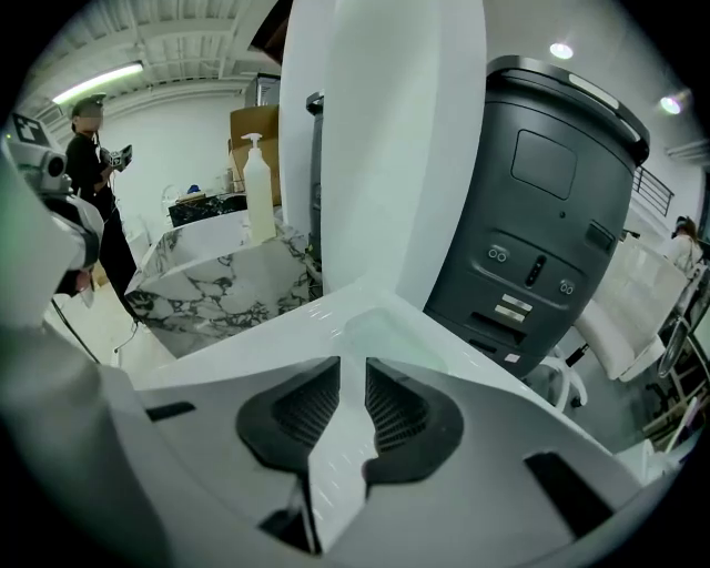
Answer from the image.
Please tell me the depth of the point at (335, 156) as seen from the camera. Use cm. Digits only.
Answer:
24.8
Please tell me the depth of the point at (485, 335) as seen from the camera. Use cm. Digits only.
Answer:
45.2
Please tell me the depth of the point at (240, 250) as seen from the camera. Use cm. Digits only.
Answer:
33.9
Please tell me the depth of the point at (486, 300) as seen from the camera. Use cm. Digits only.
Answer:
41.3
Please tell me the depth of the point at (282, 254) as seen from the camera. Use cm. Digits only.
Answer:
42.4
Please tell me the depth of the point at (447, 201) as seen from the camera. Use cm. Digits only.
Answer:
24.9
